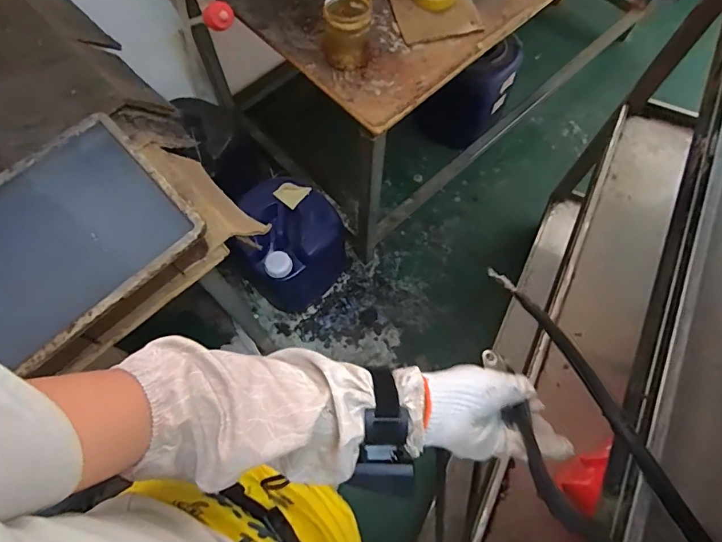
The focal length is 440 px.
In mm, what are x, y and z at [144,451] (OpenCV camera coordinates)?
(-146, 121, 294)

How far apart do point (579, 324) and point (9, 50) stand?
1.24 m

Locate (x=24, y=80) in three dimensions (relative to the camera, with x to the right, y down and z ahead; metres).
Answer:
(-0.624, -0.354, 0.785)

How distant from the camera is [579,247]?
3.118 feet

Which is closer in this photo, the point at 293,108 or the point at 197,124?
the point at 197,124

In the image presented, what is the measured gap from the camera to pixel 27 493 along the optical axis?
20.4cm

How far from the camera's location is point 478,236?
5.260ft

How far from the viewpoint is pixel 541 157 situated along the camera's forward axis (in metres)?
1.78

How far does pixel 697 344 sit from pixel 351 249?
117.8 cm

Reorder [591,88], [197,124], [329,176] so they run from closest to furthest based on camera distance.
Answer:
[197,124] < [329,176] < [591,88]

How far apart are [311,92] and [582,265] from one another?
3.791ft

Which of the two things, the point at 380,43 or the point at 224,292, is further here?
the point at 224,292

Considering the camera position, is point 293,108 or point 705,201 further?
point 293,108

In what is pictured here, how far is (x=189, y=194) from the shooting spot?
714 millimetres

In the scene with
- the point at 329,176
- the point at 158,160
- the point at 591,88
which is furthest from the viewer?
the point at 591,88

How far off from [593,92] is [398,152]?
85.2 centimetres

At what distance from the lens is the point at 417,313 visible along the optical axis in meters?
1.49

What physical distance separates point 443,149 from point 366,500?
1196 mm

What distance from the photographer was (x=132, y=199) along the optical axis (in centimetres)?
63.6

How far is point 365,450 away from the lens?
37.4cm

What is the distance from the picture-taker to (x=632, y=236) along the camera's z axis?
40.06 inches

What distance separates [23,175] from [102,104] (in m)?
0.21

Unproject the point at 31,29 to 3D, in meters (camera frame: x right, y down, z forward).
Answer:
(-0.653, -0.477, 0.835)
